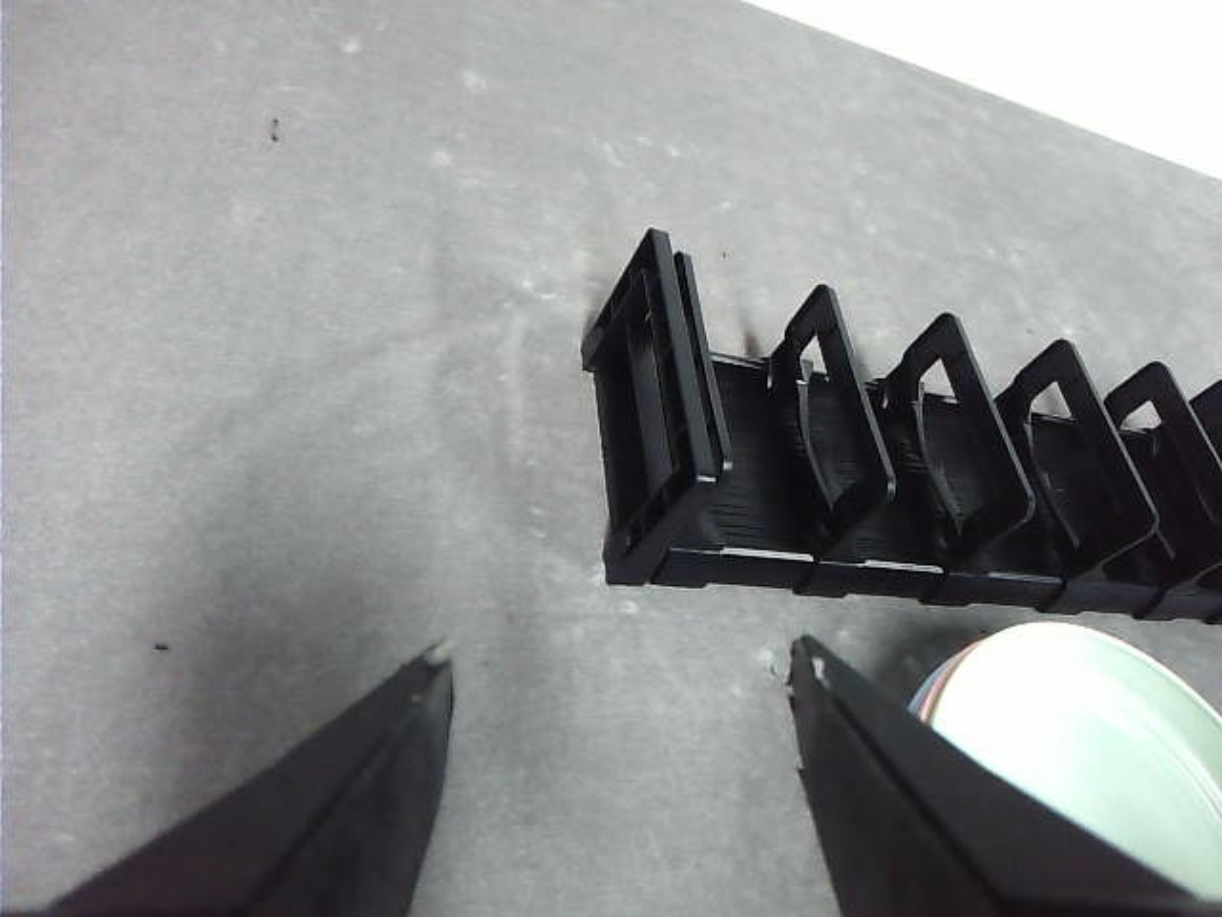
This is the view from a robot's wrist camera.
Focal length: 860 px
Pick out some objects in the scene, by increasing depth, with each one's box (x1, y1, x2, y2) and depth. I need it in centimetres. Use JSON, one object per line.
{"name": "pale green plate", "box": [930, 623, 1222, 900], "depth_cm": 36.1}
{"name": "black dish rack", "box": [582, 229, 1222, 623], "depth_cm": 40.4}

